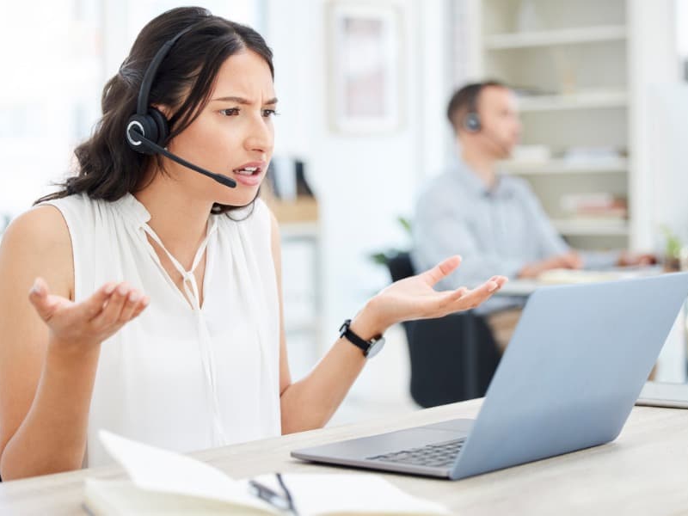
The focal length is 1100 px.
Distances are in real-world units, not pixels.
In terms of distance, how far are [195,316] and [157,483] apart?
78 cm

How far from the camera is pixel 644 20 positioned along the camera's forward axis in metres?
5.23

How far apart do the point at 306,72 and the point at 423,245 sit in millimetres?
1982

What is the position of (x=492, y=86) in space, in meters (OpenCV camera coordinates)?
(0.58, -0.67, 4.33)

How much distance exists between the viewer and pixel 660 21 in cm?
521

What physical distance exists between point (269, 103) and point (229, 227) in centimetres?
25

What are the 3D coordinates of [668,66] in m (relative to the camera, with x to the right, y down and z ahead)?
(1.52, -0.90, 5.20)

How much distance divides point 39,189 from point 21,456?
3300 millimetres

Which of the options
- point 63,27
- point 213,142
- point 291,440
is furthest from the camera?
point 63,27

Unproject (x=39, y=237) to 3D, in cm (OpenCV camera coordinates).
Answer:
(-42, -3, 150)

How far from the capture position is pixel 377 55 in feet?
19.3

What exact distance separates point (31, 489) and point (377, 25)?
506 cm

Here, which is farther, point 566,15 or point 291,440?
point 566,15

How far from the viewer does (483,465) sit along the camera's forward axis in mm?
1102

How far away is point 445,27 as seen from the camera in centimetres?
614

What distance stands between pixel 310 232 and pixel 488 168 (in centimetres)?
103

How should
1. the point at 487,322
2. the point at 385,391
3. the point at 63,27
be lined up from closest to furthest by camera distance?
the point at 487,322 < the point at 63,27 < the point at 385,391

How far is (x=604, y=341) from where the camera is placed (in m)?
1.17

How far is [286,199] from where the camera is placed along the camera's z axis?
15.9 ft

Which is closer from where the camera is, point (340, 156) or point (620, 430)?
point (620, 430)

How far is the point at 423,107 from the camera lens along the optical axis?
6.14 meters

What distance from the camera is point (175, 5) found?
4.91 meters

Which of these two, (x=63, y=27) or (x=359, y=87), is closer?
(x=63, y=27)
